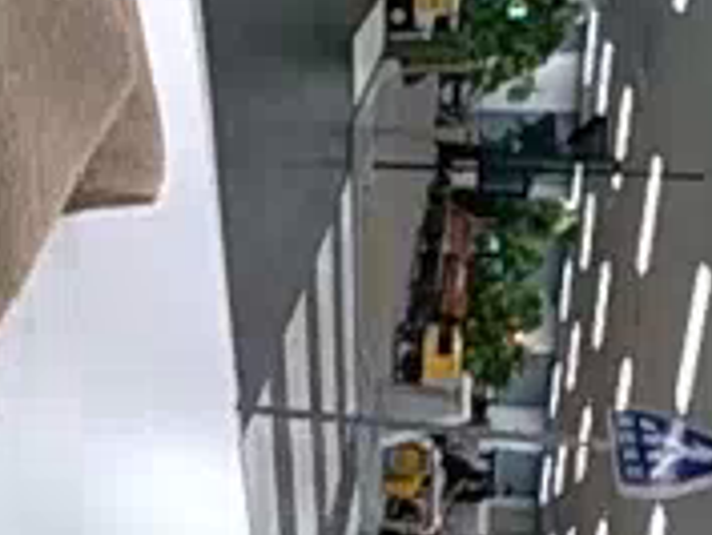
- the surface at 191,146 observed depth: 63 centimetres
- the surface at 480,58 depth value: 904 centimetres
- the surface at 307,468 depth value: 560 centimetres
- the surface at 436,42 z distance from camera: 897 centimetres
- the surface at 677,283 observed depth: 786 centimetres
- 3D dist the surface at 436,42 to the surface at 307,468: 501 centimetres
